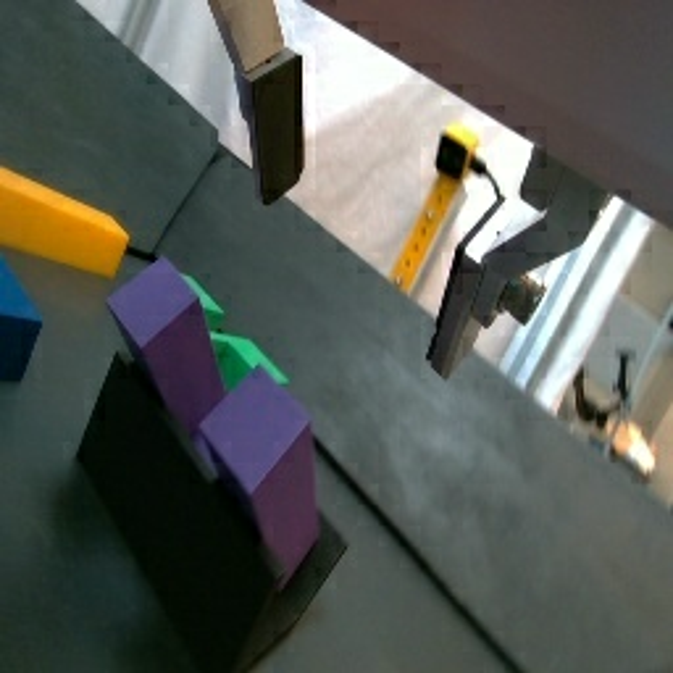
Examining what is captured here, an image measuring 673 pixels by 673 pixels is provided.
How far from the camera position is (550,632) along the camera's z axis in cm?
33.2

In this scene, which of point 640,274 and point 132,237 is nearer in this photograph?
point 132,237

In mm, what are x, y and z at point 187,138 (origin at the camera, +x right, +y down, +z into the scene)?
(-208, -224, 607)

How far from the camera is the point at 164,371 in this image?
185 millimetres

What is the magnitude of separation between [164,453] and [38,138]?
14.50 inches

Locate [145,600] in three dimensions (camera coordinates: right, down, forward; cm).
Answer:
(-7.9, 8.5, 17.6)

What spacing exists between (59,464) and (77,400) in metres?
0.05

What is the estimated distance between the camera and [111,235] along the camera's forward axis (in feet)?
1.30

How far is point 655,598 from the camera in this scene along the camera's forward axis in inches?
13.84

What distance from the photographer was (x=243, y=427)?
15.1 cm

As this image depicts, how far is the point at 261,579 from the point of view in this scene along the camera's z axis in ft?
0.52

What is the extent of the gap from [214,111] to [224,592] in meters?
0.80

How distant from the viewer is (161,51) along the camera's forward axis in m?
0.89

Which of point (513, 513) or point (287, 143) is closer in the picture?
point (287, 143)

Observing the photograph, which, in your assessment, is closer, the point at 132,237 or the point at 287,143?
the point at 287,143

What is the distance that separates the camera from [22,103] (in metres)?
0.40

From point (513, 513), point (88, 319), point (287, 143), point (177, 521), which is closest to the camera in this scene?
point (287, 143)

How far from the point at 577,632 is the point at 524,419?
0.15 meters

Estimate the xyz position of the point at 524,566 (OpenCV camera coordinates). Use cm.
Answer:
(17.2, 14.9, 35.8)

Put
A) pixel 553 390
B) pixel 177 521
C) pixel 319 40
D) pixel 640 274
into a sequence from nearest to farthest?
pixel 177 521 < pixel 553 390 < pixel 319 40 < pixel 640 274

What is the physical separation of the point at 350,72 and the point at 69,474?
2.002 feet

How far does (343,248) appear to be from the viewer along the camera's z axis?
0.56 metres

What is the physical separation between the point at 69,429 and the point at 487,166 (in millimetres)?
556
